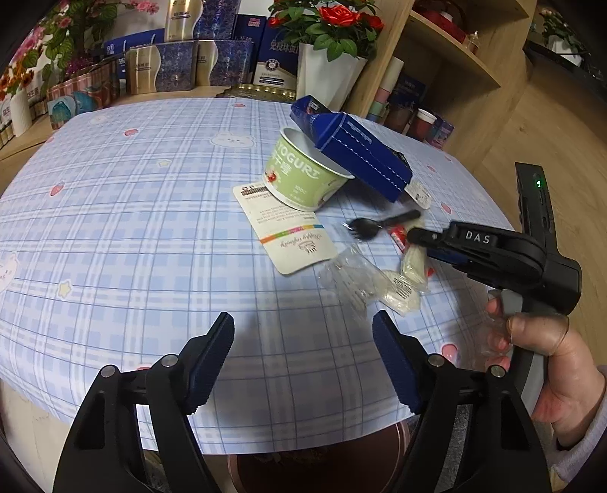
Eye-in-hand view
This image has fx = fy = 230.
Which lies at the greater depth: pixel (310, 208) or pixel (237, 304)? Tell me briefly.
Depth comparison of pixel (310, 208) and pixel (237, 304): the farther is pixel (310, 208).

quick check: pixel (335, 99) or pixel (205, 159) closer to cam? Tell me briefly.
In the comparison between pixel (335, 99) and pixel (205, 159), the closer to the camera is pixel (205, 159).

What's the camera's distance to pixel (233, 421)? Tell me briefly.
Pixel (233, 421) is at a depth of 115 mm.

What distance separates pixel (272, 415) from the camera? Tell me briefly.
Looking through the camera, pixel (272, 415) is about 123 mm away.

What is the direct line distance between pixel (335, 99) and pixel (272, 415)? Tell me briefly.
As the crow flies, pixel (335, 99) to pixel (272, 415) is 632 mm.

Please determine how far apart pixel (264, 420) and pixel (205, 159) are. Tell me briefly.
Measured point to point, pixel (264, 420) and pixel (205, 159) are 284 mm apart.

